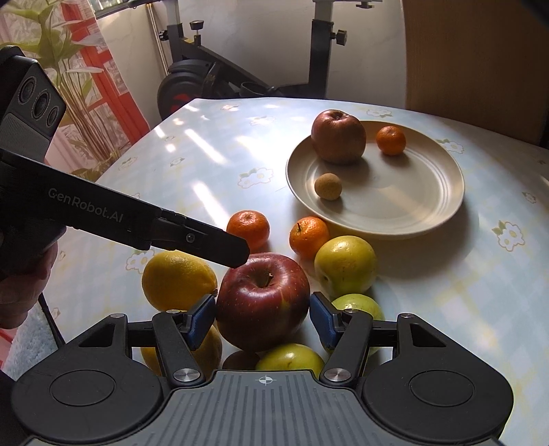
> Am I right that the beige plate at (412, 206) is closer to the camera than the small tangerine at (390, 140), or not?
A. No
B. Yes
B
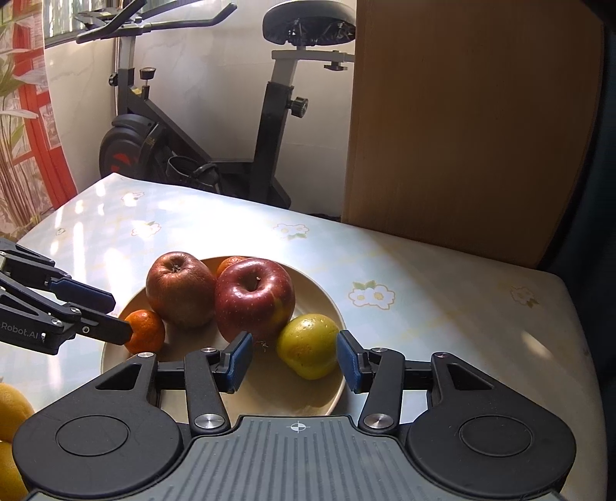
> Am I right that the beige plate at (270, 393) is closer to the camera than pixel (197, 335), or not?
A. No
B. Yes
B
